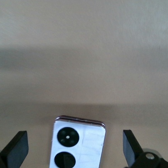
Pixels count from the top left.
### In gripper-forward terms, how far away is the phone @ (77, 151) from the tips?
5.6 cm.

